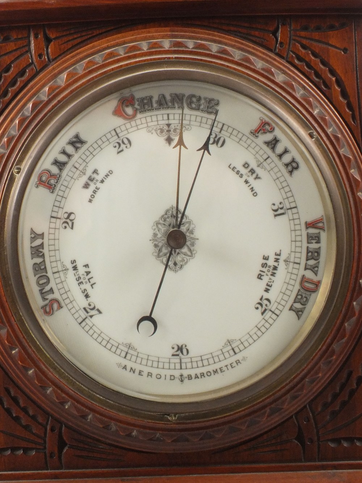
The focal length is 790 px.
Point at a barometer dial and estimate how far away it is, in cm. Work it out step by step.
Pixel: (175, 238)
Opposite edges: (18, 296), (327, 175)
Span in the image = sqrt((327 - 18)^2 + (296 - 175)^2) = 332 px
Real span ≈ 18.0 cm
Depth = focal length * real span / span in the image = 790 * 18.0 / 332 = 42.8 cm
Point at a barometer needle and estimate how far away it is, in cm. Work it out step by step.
Pixel: (181, 219)
Opposite edges: (150, 334), (216, 110)
Span in the image = sqrt((216 - 150)^2 + (334 - 110)^2) = 234 px
Real span ≈ 12.7 cm
Depth = focal length * real span / span in the image = 790 * 12.7 / 234 = 42.9 cm
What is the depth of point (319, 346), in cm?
42.8
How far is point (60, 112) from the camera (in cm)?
42.7
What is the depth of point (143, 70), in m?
0.42
